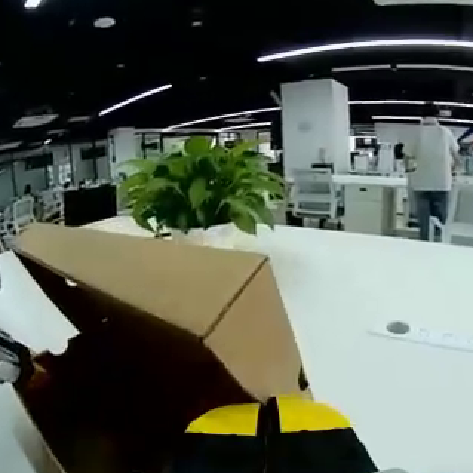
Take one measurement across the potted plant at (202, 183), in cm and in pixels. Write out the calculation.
Actual size ≈ 19.8 cm
Endpoints: (202, 136), (203, 230)
Size in the image = √((203 − 202)² + (230 − 136)²) = 94 px
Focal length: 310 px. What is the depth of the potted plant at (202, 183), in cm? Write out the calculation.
Distance from the camera = focal length × actual size / size in the image = 310 × 19.8 / 94 = 65.3 cm
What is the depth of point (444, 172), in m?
2.258
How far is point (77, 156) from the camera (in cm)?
548.3
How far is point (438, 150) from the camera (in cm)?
224.2
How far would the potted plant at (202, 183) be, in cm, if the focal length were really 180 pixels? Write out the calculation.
Distance from the camera = focal length × actual size / size in the image = 180 × 19.8 / 94 = 37.9 cm
